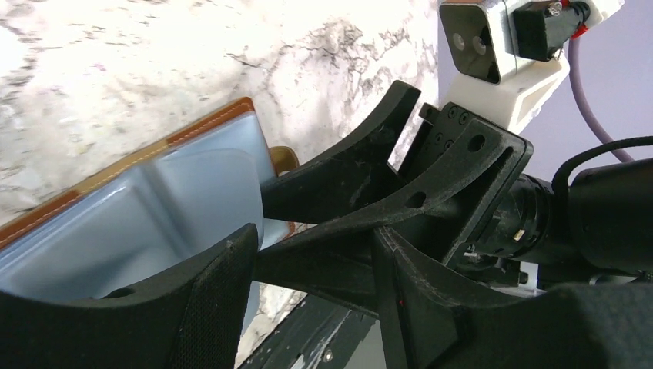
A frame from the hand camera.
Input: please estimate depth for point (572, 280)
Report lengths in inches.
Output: ~9.0 in
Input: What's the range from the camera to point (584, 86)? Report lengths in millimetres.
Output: ~523 mm
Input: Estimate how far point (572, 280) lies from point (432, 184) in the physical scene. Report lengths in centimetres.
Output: ~16.5 cm
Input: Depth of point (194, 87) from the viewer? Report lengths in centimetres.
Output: ~17.6 cm
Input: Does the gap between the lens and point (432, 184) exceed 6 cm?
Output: Yep
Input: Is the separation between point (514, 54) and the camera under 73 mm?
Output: Nope
